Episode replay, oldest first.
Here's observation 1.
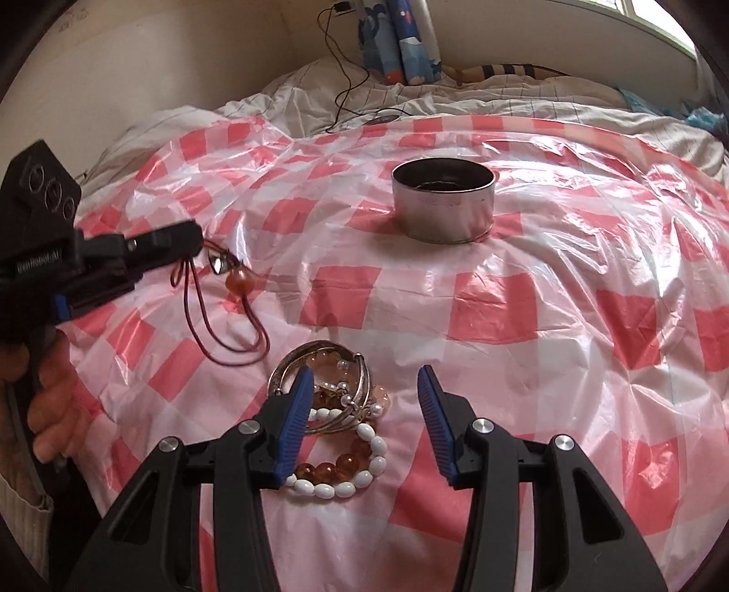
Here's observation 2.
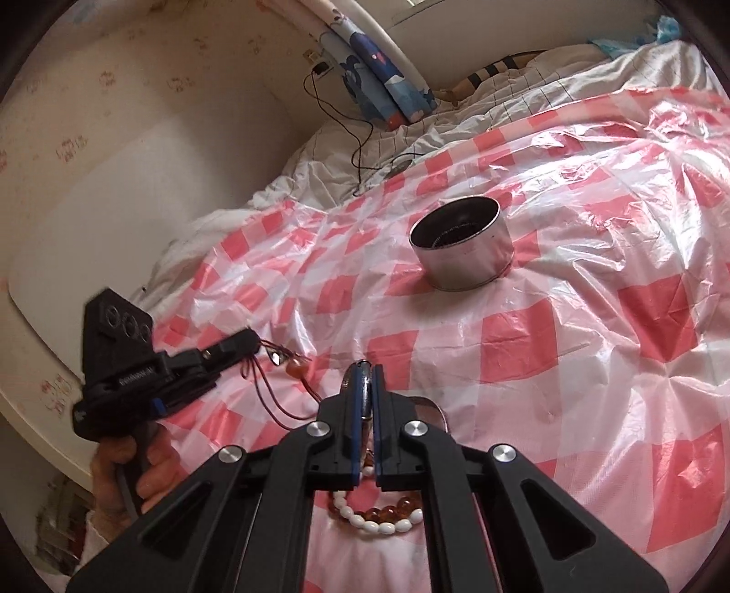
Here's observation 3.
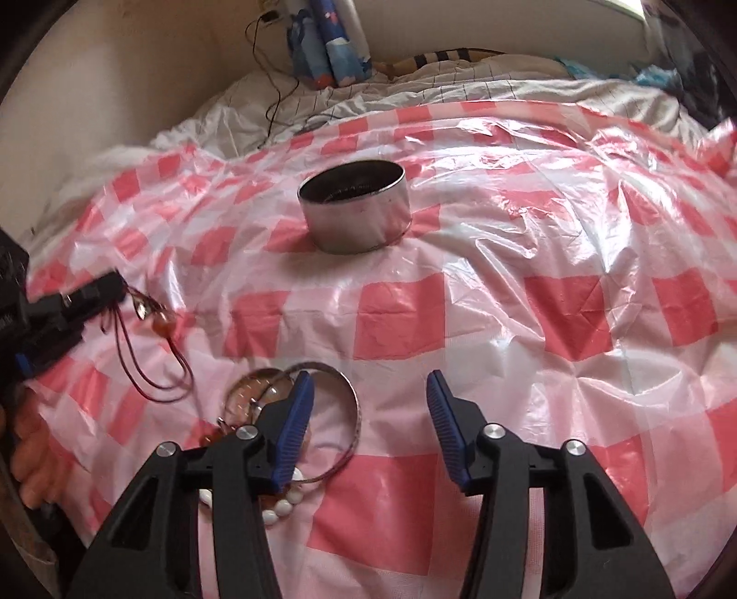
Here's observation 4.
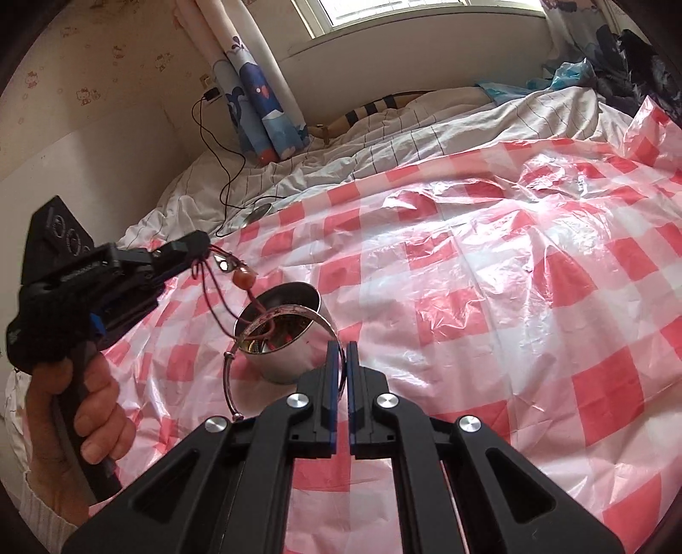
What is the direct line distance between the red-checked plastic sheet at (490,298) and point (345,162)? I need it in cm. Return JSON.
{"answer_cm": 55.1}

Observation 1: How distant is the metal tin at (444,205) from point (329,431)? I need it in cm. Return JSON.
{"answer_cm": 18.3}

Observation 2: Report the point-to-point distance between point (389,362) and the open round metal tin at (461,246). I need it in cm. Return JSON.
{"answer_cm": 11.5}

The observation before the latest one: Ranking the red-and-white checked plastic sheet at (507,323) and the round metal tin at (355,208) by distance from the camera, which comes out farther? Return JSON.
{"answer": "round metal tin"}

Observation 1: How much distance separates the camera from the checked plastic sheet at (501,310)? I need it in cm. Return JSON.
{"answer_cm": 16.1}

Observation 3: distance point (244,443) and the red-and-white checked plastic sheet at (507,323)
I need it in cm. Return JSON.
{"answer_cm": 13.4}

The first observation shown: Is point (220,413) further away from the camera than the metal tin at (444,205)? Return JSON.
{"answer": false}

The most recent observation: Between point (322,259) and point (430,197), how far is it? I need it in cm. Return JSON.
{"answer_cm": 18.4}

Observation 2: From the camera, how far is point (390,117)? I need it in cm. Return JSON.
{"answer_cm": 75.4}

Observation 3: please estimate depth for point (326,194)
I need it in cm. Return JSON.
{"answer_cm": 26.0}

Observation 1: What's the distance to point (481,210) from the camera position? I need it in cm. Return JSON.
{"answer_cm": 21.4}

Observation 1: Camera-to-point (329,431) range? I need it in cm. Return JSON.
{"answer_cm": 14.1}

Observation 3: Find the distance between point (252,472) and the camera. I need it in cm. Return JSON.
{"answer_cm": 6.3}

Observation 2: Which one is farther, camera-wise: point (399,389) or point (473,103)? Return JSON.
{"answer": "point (473,103)"}

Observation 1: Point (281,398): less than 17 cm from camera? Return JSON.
{"answer": true}

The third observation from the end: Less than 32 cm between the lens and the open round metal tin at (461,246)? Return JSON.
{"answer": true}

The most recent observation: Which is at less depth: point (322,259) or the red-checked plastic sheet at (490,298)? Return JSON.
{"answer": "red-checked plastic sheet at (490,298)"}

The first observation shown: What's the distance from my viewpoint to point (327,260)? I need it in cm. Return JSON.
{"answer_cm": 23.8}

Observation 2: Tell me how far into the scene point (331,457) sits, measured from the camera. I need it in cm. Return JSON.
{"answer_cm": 7.1}

